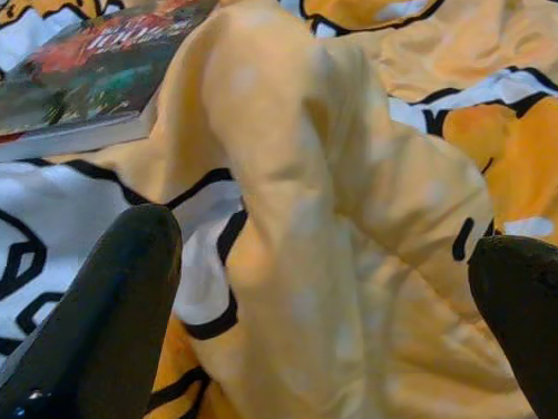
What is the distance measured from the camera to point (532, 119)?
0.285 metres

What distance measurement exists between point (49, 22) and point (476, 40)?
0.354m

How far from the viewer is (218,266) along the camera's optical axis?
0.536ft

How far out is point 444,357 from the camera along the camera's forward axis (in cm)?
20.9

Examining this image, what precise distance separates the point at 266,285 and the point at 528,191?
0.188 meters

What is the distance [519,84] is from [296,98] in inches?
9.10

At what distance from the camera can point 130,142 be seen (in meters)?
0.214

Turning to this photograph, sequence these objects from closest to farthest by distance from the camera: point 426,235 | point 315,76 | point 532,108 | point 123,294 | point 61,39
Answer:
point 123,294
point 315,76
point 426,235
point 532,108
point 61,39

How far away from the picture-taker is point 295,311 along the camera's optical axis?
0.489 ft

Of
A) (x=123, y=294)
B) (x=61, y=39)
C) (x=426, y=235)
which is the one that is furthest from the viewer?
(x=61, y=39)

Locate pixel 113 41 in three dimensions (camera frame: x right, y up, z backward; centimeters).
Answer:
(-11.9, 12.0, -32.9)

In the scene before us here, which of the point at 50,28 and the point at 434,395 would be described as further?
the point at 50,28

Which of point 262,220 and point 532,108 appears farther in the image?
point 532,108

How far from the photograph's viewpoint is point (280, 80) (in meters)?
0.148

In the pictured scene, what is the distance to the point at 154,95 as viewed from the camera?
23.1cm

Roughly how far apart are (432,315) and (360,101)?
101mm

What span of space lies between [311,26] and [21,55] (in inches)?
8.85

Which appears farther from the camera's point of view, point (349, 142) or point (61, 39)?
point (61, 39)

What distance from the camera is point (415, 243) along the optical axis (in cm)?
19.2

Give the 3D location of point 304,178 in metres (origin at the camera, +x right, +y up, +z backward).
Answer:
(0.008, 0.010, -0.146)

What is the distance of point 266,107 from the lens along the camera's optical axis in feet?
0.490

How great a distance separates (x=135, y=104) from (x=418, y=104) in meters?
0.187

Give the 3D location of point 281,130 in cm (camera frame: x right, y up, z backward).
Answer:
(0.1, 2.5, -14.6)
